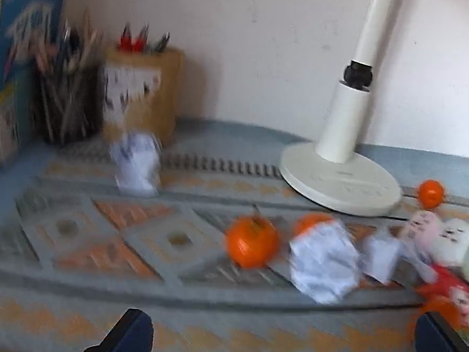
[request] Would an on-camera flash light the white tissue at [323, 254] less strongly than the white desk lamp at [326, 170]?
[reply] no
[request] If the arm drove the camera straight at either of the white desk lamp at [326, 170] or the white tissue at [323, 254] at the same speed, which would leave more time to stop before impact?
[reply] the white desk lamp
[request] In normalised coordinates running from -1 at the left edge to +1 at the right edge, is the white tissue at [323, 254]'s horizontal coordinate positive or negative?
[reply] positive
